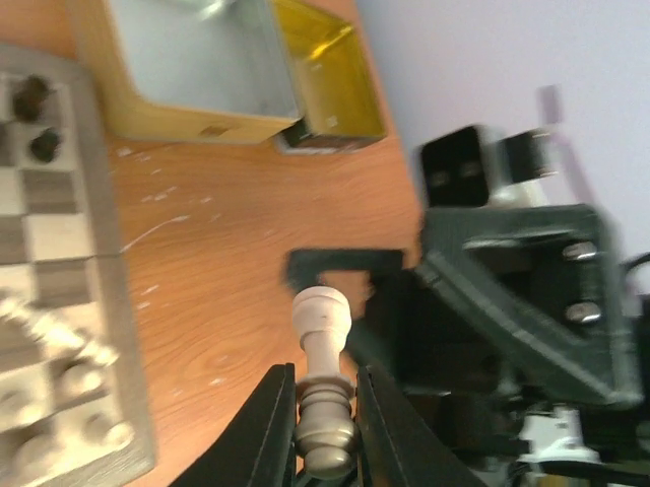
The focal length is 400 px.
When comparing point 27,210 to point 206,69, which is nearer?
point 27,210

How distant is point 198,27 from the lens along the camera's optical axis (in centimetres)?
40.6

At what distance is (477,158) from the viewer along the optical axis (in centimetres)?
19.2

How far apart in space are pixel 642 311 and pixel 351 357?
0.140m

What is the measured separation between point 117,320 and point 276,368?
21.4cm

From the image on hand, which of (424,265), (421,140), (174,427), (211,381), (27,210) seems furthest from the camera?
(421,140)

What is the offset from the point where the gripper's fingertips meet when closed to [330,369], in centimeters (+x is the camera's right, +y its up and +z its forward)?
(0.1, 0.4, 0.1)

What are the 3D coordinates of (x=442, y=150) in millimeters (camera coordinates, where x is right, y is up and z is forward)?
(62, 48, 204)

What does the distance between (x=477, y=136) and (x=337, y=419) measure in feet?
0.522

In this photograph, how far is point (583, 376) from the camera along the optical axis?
0.116 metres

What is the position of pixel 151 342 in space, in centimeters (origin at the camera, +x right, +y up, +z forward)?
(-12.8, -7.4, 29.8)

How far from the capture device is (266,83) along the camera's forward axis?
434 mm

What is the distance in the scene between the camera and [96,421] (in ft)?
0.773

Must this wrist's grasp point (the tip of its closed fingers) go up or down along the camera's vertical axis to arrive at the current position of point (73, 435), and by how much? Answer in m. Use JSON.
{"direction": "down", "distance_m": 0.076}

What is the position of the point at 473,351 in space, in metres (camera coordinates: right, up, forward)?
(0.062, -0.044, 0.161)

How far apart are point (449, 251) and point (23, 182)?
0.254 metres

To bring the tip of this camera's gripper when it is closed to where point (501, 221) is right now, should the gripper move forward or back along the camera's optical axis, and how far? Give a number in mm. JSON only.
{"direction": "forward", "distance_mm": 28}

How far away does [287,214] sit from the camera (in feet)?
1.451

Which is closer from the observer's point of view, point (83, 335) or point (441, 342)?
point (441, 342)

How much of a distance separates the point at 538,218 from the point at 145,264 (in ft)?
0.906

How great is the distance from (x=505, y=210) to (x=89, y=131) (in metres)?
0.274

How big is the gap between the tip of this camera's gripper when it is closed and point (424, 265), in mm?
42

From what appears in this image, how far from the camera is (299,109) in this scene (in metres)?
0.409

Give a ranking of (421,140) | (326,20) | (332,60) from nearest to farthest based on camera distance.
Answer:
1. (326,20)
2. (332,60)
3. (421,140)

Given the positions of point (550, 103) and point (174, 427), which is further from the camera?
point (550, 103)

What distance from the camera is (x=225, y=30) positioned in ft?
1.421

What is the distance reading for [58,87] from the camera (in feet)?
0.872
